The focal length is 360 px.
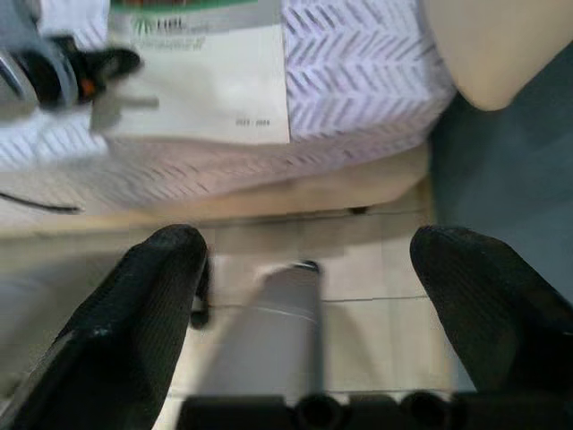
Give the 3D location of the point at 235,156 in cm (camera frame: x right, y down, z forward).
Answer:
(-6.0, -6.4, 41.9)

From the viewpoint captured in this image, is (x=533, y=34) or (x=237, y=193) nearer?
(x=533, y=34)

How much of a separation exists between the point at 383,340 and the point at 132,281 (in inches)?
29.89

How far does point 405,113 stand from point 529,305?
0.345m

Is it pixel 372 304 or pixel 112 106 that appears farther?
pixel 372 304

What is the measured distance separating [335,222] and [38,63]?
0.619 metres

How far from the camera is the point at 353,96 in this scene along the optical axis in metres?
0.369

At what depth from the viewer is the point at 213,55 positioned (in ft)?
1.275

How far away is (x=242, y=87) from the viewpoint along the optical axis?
38.1 centimetres

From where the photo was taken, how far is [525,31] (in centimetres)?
21.8

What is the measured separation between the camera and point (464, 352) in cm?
8.1

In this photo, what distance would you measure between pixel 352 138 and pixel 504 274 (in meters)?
0.346

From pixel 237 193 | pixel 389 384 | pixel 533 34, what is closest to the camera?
pixel 533 34

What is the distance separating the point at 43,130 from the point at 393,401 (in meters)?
0.478

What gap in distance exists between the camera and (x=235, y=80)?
0.382m

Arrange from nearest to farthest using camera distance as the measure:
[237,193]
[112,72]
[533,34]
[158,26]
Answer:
[533,34] < [112,72] < [158,26] < [237,193]

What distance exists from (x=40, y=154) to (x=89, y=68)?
0.550 feet

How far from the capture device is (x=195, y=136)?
1.286 ft

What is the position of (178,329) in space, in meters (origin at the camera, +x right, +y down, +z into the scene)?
(-0.025, 0.027, 0.082)

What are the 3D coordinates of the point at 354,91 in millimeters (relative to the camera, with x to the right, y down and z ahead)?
(68, -122, 368)

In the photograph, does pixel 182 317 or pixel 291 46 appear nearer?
pixel 182 317

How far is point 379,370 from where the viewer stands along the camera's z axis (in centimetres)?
73.9

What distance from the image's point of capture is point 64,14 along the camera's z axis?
1.386ft
